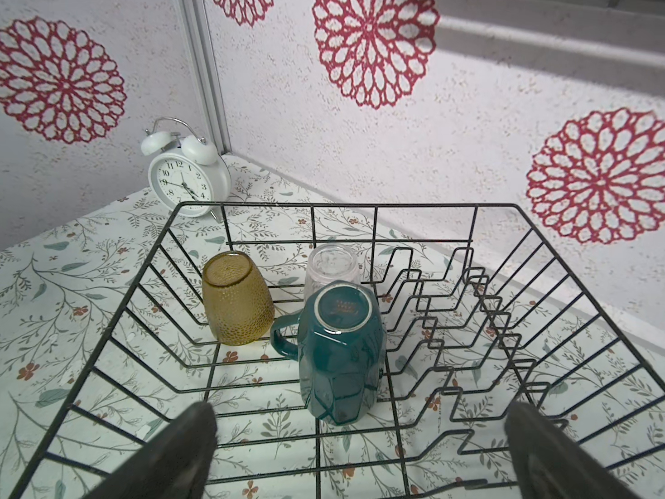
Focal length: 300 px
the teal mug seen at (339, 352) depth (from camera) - 9.4 inches
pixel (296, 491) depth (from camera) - 10.9 inches
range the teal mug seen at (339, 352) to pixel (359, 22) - 17.5 inches
